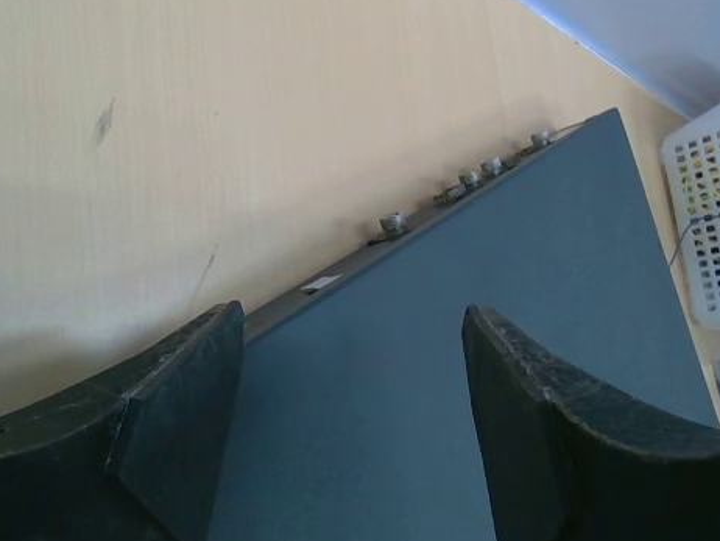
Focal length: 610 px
### How do pixel [388, 385] and pixel [669, 195] compare, which is closer to the camera?
Pixel [388, 385]

### how far away is pixel [505, 181] from the camera in this shot
Don't use digits.
Twenty-seven centimetres

### How long would a straight line from pixel [388, 385] to pixel [169, 19] be? Don't use digits.
Fourteen centimetres

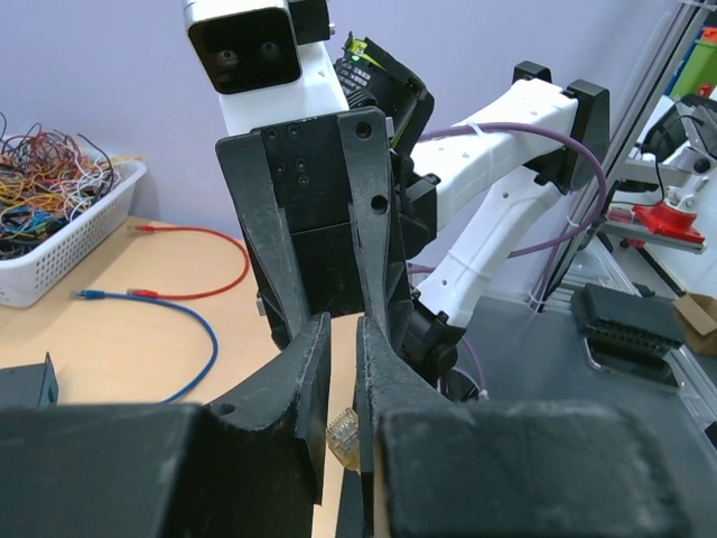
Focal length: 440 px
### How do pixel [365, 74] and pixel [641, 266] compare, which is closer to the camera?
Pixel [365, 74]

### how far away is pixel [247, 296] from the camera in this shot
Don't use digits.
Seventy-one centimetres

### How long would a straight line from pixel [247, 296] to pixel [365, 74] be? Don't use digits.
Fifty-one centimetres

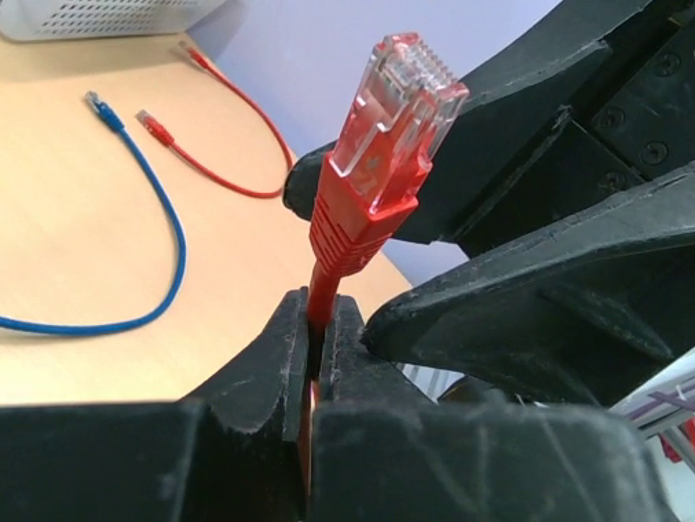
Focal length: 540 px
### How do pixel [436, 222] and pixel [179, 222] compare, which is closer to the camera?
Pixel [436, 222]

### how far away is pixel [183, 361] from the camera in this shot
Don't use digits.
Forty-one centimetres

### How long would a straight line from pixel [436, 222] to pixel [355, 39] be? Don't use digits.
Fifty-nine centimetres

